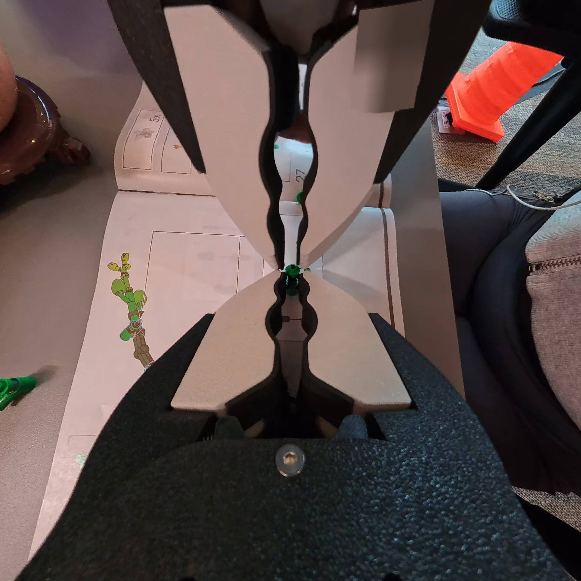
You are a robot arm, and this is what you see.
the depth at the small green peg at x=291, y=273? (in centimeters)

Approximately 13 centimeters.

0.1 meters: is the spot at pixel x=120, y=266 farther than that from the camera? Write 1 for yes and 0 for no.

1

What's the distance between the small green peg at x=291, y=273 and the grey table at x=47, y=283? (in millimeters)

Around 135 millimeters, point to point.

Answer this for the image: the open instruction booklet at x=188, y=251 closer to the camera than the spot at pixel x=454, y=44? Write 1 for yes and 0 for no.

0

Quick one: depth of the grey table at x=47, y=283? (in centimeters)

It's about 13 centimeters away.

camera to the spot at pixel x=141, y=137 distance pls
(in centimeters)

Looks like 16 centimeters.

